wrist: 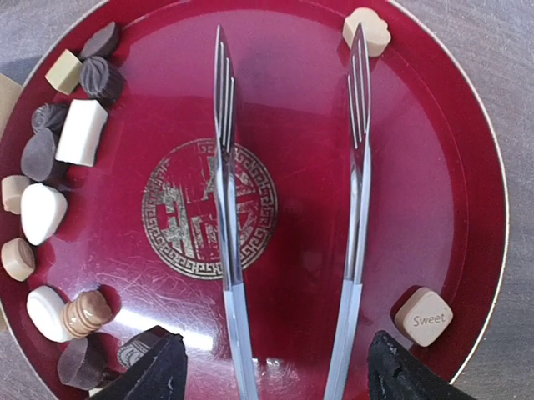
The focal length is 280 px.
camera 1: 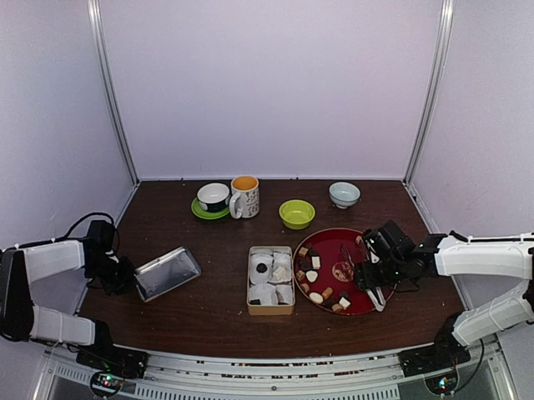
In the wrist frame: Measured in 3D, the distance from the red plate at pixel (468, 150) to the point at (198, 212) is 15 cm.
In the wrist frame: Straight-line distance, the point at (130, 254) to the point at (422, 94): 18 cm.
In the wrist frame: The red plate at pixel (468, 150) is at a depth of 13 cm.
